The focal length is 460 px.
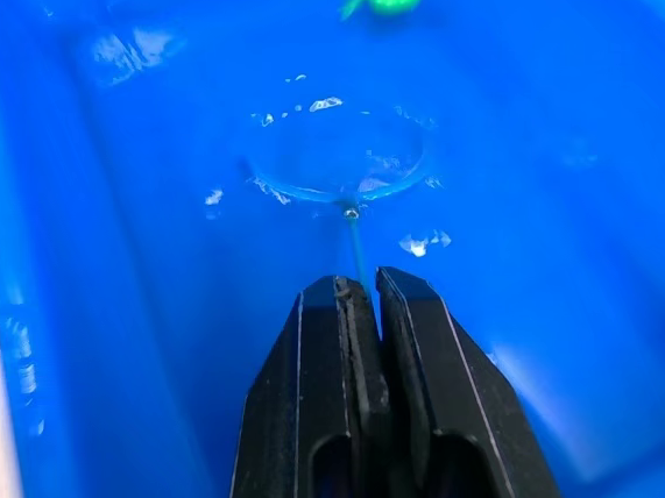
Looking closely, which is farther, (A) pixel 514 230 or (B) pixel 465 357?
(A) pixel 514 230

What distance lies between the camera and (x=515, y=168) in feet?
0.580

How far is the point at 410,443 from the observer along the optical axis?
62mm

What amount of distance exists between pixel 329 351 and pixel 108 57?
20.3cm

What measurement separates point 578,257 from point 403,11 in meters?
0.131

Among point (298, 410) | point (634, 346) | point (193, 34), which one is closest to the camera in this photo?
point (298, 410)

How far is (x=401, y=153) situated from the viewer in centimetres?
18.0

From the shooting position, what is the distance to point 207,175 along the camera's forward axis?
0.590 feet

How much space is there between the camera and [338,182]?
0.171 meters

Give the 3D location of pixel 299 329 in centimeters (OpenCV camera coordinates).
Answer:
(-0.5, 1.2, 6.9)

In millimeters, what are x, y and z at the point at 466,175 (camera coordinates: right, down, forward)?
(52, -29, 176)

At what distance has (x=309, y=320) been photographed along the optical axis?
7.1 centimetres

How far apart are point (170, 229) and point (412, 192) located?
0.301ft

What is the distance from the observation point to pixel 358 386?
0.206ft

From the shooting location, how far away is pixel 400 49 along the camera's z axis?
198mm

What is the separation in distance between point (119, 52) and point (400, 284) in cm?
19.4

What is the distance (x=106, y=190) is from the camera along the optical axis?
6.93 inches

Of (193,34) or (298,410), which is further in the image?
(193,34)

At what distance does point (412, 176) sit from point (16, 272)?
0.426 feet

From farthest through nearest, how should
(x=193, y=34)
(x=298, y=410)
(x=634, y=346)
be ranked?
(x=193, y=34)
(x=634, y=346)
(x=298, y=410)

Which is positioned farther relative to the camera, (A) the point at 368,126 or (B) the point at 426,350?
(A) the point at 368,126

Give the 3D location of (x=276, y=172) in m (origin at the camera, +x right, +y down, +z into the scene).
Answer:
(-0.022, -0.030, 0.177)

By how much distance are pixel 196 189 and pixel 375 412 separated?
138 millimetres
